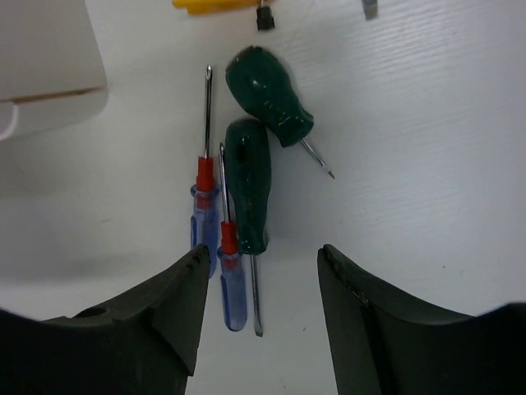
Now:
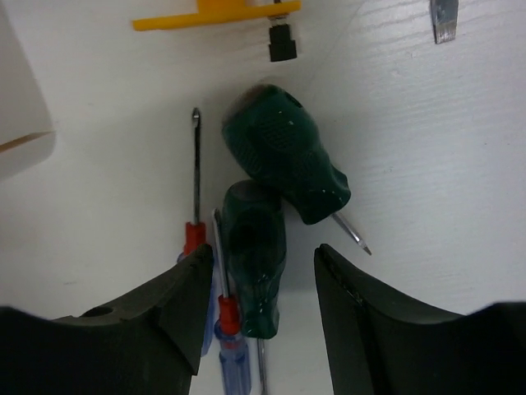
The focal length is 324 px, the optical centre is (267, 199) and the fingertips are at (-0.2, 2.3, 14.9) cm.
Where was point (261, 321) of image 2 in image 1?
[253, 234]
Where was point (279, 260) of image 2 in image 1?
[266, 181]
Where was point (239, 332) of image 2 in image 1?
[237, 251]
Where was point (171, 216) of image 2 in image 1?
[188, 152]
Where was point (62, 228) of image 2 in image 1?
[105, 170]
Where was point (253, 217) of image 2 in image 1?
[246, 146]
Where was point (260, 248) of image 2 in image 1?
[251, 171]
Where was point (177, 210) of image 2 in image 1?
[193, 147]
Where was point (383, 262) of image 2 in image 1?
[345, 186]
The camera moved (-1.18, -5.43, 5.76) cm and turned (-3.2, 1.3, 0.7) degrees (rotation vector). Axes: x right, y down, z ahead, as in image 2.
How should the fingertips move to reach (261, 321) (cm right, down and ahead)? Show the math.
Same point in image 1: (253, 234)
Lens distortion: small
With the camera's turn undone = (253, 234) rotated by (3.2, -1.3, -0.7) degrees = (246, 216)
Disparity in y = 216 − 321 = -105 px
Pixels from centre = 216 − 199 = 17 px
Depth = (focal length × move down − pixels from centre × move ahead) ÷ disparity = (324 × (-5.43) − 17 × 5.76) ÷ (-105) = (-1759.32 − 97.92) ÷ (-105) = -1857.24 ÷ (-105) = 17.7 cm
Right of the camera = (x − centre x) × depth ÷ focal length = (261 − 267) × 17.7 ÷ 324 = -0.3 cm
Down from the camera = (y − centre y) × depth ÷ focal length = (321 − 199) × 17.7 ÷ 324 = 6.7 cm
From the fingertips = (right, down, depth) − fingertips = (-0.3, 6.7, 17.7) − (-0.2, 2.3, 14.9) = (-0.1, 4.4, 2.8) cm
Would the fingertips close on that exact spot? no
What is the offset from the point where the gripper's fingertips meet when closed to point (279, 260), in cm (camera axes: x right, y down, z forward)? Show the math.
Same point in image 1: (266, 181)
Lens distortion: small
With the camera's turn undone = (266, 181) rotated by (3.2, -1.3, -0.7) degrees = (258, 163)
Disparity in y = 163 − 260 = -97 px
Pixels from centre = 163 − 199 = -36 px
Depth = (focal length × move down − pixels from centre × move ahead) ÷ disparity = (324 × (-5.43) − (-36) × 5.76) ÷ (-97) = (-1759.32 − (-207.36)) ÷ (-97) = -1551.96 ÷ (-97) = 16.0 cm
Right of the camera = (x − centre x) × depth ÷ focal length = (279 − 267) × 16.0 ÷ 324 = 0.6 cm
Down from the camera = (y − centre y) × depth ÷ focal length = (260 − 199) × 16.0 ÷ 324 = 3.0 cm
From the fingertips = (right, down, depth) − fingertips = (0.6, 3.0, 16.0) − (-0.2, 2.3, 14.9) = (0.8, 0.7, 1.1) cm
Would the fingertips close on that exact spot? maybe
